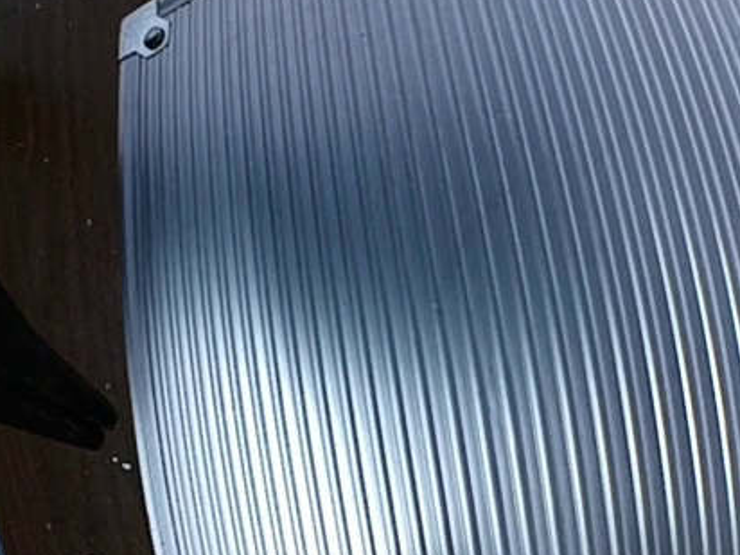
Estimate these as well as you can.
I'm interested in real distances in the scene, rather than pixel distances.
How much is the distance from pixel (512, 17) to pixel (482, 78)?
1.5 centimetres
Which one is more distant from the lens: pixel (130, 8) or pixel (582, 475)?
pixel (130, 8)
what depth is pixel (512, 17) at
11.1 centimetres
